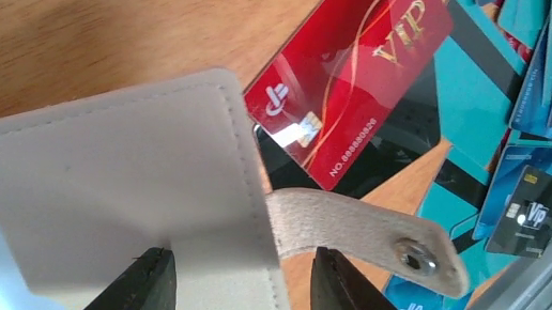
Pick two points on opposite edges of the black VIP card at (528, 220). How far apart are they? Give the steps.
True size ≈ 5.2 cm
Opposite edges: (513, 253), (550, 176)
Apparent size = √((550 − 513)² + (253 − 176)²) = 85 px
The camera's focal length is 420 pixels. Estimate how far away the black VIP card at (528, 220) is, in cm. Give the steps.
Depth = focal length × true size ÷ apparent size = 420 × 5.2 ÷ 85 = 25.7 cm
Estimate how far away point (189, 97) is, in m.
0.09
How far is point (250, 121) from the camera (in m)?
0.13
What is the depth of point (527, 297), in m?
0.28
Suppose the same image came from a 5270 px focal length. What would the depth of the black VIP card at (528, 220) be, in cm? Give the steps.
Depth = focal length × true size ÷ apparent size = 5270 × 5.2 ÷ 85 = 322.4 cm
